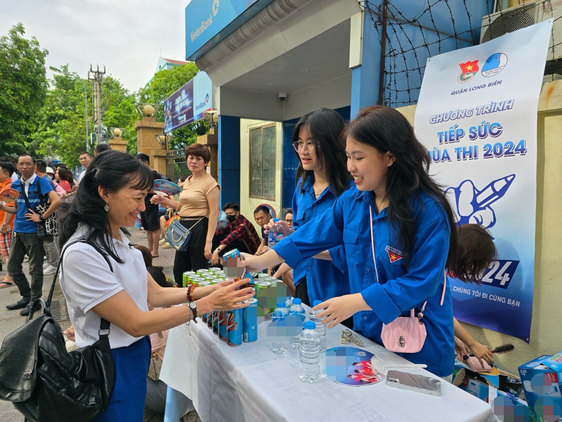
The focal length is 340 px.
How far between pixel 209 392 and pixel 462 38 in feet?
13.3

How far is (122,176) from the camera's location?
1.48 meters

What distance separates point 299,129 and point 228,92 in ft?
13.7

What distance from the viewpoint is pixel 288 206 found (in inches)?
277

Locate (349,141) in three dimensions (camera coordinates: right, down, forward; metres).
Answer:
(0.30, -0.30, 1.47)

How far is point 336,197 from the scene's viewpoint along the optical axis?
2.17 meters

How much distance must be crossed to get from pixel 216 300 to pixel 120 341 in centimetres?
43

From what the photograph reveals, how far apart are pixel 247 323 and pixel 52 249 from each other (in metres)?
4.65

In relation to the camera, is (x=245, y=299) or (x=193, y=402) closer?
(x=245, y=299)

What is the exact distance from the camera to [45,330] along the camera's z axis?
1.29 m

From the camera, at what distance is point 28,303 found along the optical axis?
4.46m

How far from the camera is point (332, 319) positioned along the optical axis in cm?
133

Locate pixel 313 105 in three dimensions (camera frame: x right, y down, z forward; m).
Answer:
(0.57, -1.85, 5.92)

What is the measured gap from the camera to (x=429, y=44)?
3.38 meters

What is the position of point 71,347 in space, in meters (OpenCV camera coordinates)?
(-1.39, 0.91, 2.25)

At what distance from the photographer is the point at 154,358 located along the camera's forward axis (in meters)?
2.51

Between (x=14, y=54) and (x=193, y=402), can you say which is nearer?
(x=193, y=402)

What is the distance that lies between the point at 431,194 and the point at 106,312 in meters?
1.39

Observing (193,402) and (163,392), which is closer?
(193,402)

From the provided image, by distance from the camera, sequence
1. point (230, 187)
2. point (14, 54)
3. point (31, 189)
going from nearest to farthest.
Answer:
1. point (31, 189)
2. point (230, 187)
3. point (14, 54)

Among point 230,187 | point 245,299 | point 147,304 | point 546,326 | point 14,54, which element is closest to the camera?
point 245,299

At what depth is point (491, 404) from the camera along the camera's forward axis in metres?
1.67

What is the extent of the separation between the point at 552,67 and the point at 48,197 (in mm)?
5902
